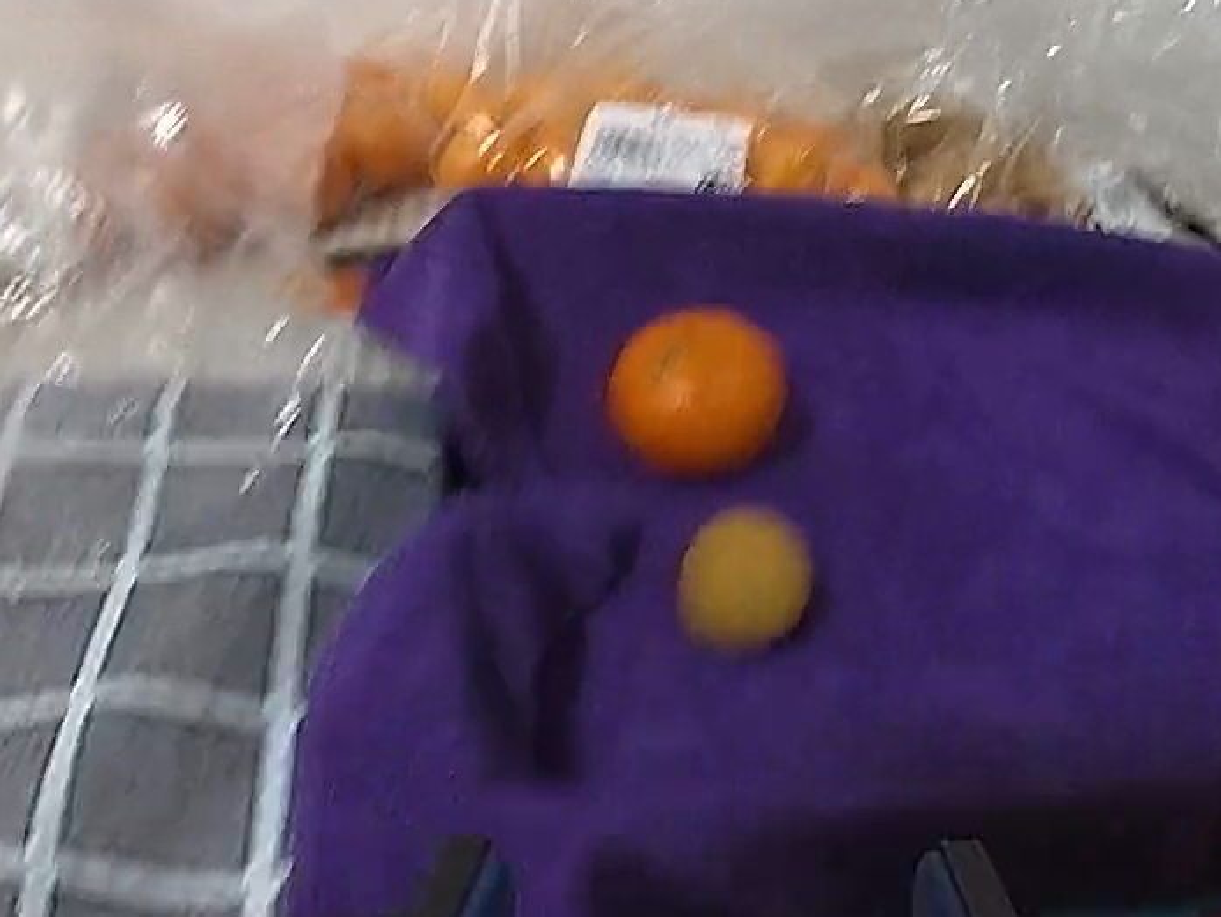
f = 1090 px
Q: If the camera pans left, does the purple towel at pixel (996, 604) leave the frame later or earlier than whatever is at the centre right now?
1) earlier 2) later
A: 1)
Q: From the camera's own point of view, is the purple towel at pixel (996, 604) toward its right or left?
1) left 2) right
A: 2)
